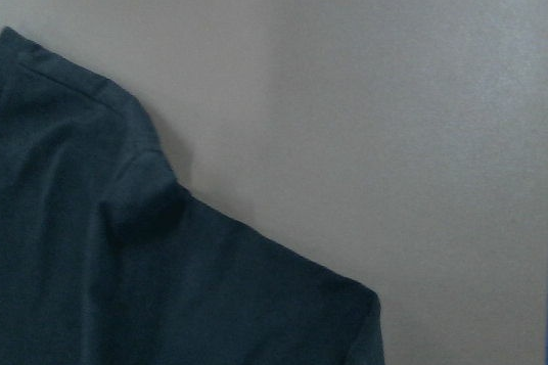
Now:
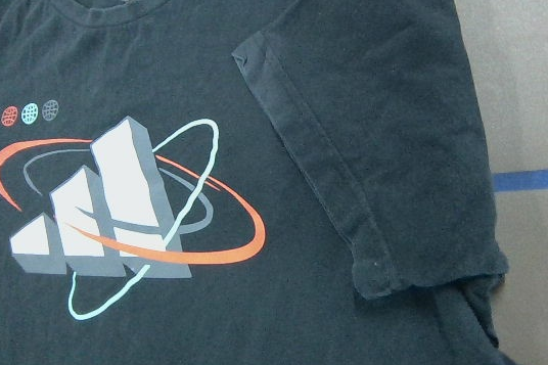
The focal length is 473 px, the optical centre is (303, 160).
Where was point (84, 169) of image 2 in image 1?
out of view
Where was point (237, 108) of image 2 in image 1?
out of view
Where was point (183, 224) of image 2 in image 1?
out of view
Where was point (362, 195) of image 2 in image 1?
out of view
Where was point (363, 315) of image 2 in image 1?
out of view
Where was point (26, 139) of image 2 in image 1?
out of view
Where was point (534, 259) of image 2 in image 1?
out of view
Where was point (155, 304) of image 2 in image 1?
out of view
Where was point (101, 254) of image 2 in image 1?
out of view
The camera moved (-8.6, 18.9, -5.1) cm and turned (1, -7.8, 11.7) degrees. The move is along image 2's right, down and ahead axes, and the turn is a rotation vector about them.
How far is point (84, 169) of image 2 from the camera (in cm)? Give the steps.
In image 1: out of view, so can't triangulate
Depth ≈ 35.3 cm
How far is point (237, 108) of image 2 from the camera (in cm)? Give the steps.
In image 1: out of view, so can't triangulate
Depth ≈ 31.3 cm
